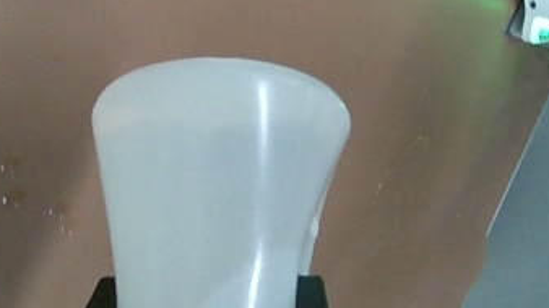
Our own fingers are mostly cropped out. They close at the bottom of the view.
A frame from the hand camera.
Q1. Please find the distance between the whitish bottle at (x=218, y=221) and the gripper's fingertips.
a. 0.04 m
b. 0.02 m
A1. a

